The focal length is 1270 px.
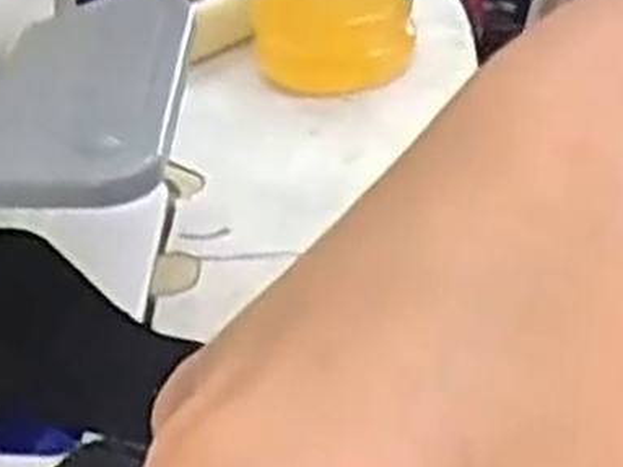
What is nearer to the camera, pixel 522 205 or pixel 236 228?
pixel 522 205

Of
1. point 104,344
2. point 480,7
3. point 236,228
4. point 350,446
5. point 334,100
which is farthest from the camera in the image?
point 480,7

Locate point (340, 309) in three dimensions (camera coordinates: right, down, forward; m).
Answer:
(0.003, 0.008, 0.136)

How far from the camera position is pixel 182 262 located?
1.451ft

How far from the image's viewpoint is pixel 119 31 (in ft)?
1.242

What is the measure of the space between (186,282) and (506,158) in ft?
0.981

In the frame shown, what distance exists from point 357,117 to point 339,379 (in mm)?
387

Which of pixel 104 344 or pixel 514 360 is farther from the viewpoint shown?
pixel 104 344

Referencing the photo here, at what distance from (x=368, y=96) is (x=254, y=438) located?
401mm

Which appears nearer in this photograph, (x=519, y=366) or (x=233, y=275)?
(x=519, y=366)

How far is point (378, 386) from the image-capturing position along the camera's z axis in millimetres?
130

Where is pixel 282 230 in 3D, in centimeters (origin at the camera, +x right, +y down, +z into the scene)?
(-1.0, -0.1, 44.2)

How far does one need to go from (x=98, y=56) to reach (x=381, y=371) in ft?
0.827

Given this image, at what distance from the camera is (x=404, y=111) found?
0.524m

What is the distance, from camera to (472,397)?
0.130m

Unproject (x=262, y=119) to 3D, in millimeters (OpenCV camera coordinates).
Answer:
(-20, -46, 517)

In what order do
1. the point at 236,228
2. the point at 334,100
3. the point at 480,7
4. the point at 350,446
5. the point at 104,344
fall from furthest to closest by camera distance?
1. the point at 480,7
2. the point at 334,100
3. the point at 236,228
4. the point at 104,344
5. the point at 350,446

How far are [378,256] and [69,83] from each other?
22.9 cm

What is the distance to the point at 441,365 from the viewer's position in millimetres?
130

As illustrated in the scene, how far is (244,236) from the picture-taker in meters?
0.447

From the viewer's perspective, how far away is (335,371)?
132 millimetres

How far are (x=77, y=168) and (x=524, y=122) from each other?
187mm

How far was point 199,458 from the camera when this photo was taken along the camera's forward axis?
135 millimetres
